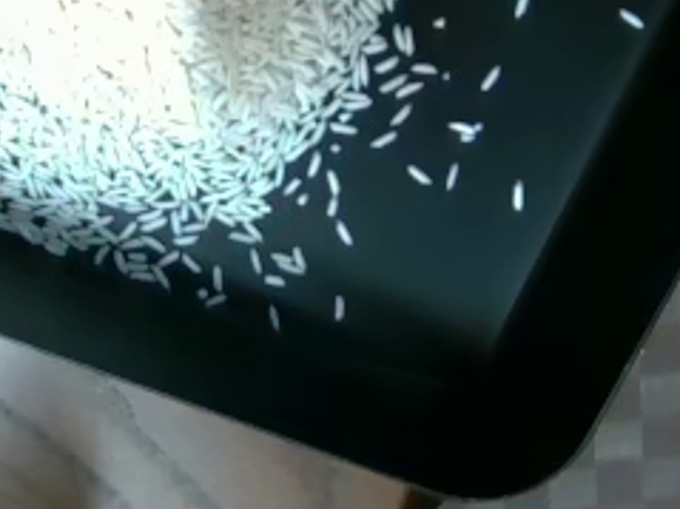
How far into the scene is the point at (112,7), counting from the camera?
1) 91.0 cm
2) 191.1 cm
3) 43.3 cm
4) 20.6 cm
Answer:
4
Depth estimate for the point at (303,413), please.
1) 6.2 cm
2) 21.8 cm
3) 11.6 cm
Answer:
2
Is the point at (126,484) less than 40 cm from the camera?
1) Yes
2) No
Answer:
1
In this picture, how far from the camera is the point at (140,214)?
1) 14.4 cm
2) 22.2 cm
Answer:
2
